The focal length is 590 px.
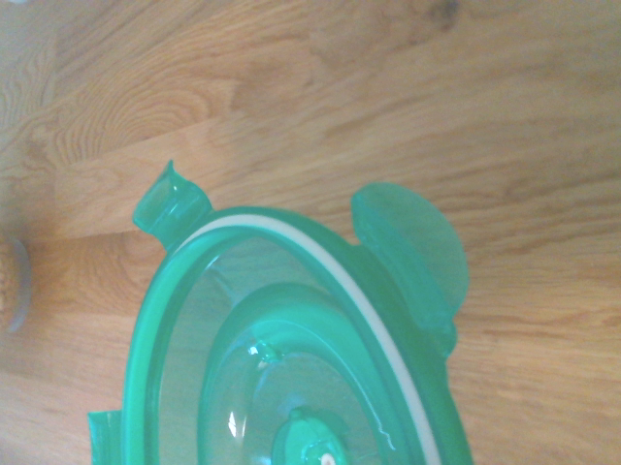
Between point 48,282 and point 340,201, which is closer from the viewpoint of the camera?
point 340,201

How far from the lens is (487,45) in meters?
0.19

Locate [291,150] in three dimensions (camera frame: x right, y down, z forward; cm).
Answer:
(-0.9, -3.3, 25.3)

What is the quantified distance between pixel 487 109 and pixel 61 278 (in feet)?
1.03

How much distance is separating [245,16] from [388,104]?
0.10m

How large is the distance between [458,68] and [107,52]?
249mm

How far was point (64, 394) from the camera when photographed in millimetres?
388

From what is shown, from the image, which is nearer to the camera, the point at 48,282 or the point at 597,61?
the point at 597,61

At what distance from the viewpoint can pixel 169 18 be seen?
0.32 meters

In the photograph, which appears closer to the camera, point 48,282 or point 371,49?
point 371,49

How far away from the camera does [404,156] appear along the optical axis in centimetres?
21.3

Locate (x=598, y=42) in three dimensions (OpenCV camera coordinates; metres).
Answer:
(0.081, -0.053, 0.168)

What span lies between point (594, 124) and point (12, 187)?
426mm

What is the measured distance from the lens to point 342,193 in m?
0.23

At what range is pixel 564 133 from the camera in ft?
0.57

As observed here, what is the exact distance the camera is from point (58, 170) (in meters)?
0.41

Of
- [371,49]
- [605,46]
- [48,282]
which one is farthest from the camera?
[48,282]

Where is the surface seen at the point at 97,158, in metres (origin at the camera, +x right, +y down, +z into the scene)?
(-0.134, -0.043, 0.370)

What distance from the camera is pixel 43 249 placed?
418mm

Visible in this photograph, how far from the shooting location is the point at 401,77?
8.39 inches

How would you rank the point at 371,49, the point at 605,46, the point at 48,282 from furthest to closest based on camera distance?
the point at 48,282, the point at 371,49, the point at 605,46

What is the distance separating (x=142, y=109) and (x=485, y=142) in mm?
214

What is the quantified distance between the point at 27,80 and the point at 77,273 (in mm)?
168
